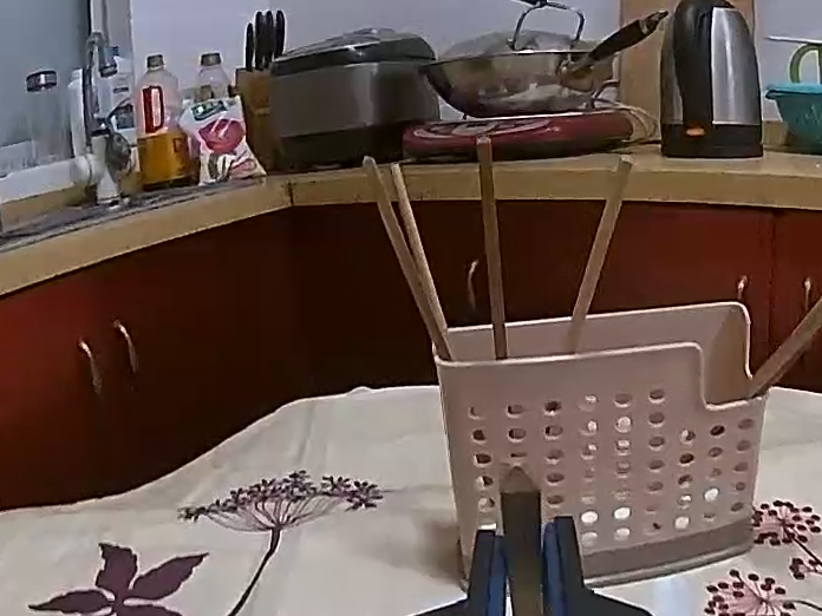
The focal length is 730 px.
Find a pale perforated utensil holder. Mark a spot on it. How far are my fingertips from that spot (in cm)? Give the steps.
Where the fingertips would meet: at (519, 557), depth ≈ 13.1 cm
Pale perforated utensil holder: at (637, 434), depth ≈ 38.5 cm
Ahead = object depth - fingertip depth = 38.5 - 13.1 = 25.4 cm
Right of the fingertips ≈ 6.3 cm
Down from the fingertips ≈ 0.1 cm
Distance = √(ahead² + right² + down²) = √(25.4² + 6.3² + 0.1²) = 26.2 cm
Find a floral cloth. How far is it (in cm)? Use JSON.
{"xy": [99, 610], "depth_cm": 39.3}
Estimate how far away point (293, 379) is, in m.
1.126
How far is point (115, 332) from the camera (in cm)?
80.4
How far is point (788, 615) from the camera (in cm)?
37.1
